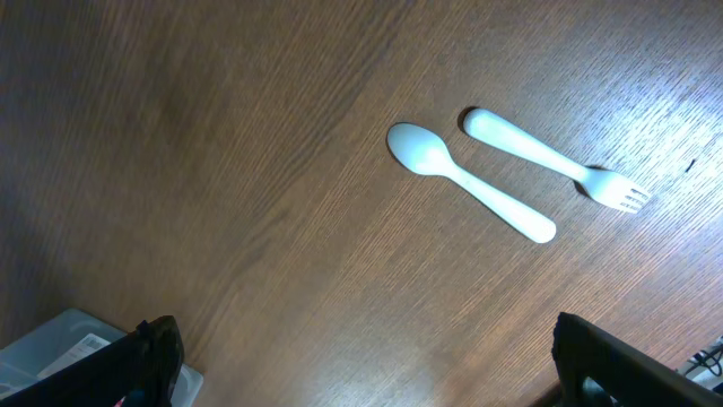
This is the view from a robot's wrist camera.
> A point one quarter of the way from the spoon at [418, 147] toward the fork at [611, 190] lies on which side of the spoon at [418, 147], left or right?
right
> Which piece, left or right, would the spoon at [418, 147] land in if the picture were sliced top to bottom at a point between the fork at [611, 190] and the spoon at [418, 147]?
left
